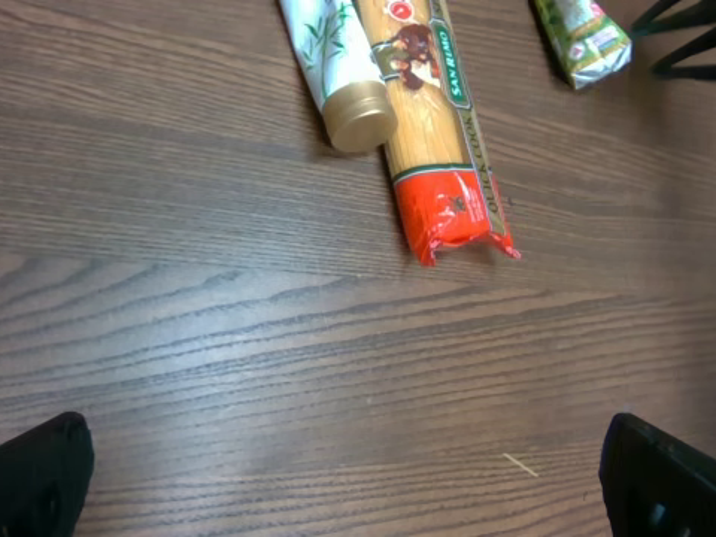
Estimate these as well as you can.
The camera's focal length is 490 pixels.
Query: Let me know the depth of the spot at (x=158, y=231). (Unit: m)
Result: 0.284 metres
Query: Is the spot at (x=94, y=185) or the spot at (x=589, y=157) the nearer one?
Result: the spot at (x=94, y=185)
Query: I wonder if the spot at (x=494, y=270) is further away from the camera than the spot at (x=145, y=288).
Result: yep
Query: Can you estimate how far the spot at (x=494, y=270) is from the spot at (x=715, y=202) (m)?
Result: 0.325 metres
Query: I need to know which is nearer the camera, the spot at (x=228, y=369) or the spot at (x=715, y=202).
Result: the spot at (x=228, y=369)
Query: How far is the spot at (x=145, y=288) away from the spot at (x=228, y=369) (m)?
Result: 0.067 metres
